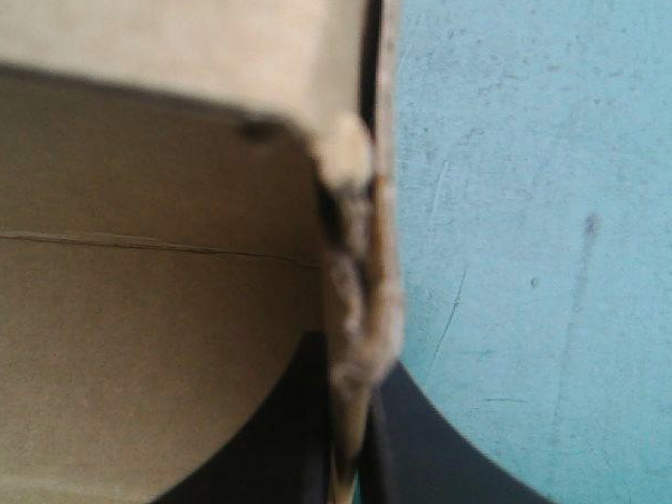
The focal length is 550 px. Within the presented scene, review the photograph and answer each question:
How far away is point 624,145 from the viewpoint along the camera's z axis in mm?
259

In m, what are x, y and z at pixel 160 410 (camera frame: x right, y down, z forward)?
(-0.068, 0.062, 0.220)

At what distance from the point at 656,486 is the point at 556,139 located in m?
0.162

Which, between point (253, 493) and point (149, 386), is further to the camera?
point (149, 386)

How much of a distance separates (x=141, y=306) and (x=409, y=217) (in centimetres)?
12.3

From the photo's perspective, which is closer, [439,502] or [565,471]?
[439,502]

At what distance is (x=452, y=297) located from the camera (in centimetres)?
25.5

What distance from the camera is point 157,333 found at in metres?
0.222

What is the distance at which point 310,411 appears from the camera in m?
0.087

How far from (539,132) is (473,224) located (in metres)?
0.054

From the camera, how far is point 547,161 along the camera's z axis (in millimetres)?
259

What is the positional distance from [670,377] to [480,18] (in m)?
0.187

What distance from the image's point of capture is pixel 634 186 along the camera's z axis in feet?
0.848

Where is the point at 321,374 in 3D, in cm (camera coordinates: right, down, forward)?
(-0.3, 2.2, 9.9)

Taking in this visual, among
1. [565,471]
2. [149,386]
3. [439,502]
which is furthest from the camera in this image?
[565,471]

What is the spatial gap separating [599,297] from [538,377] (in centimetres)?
4.6

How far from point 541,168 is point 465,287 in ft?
0.219

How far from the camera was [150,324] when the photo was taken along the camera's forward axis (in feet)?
0.727

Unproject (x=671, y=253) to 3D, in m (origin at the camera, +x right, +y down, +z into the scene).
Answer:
(0.154, 0.000, 0.257)

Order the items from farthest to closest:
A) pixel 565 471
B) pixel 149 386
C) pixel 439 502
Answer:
pixel 565 471 > pixel 149 386 > pixel 439 502

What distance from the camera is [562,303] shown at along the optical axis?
255 mm

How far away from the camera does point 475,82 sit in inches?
10.24
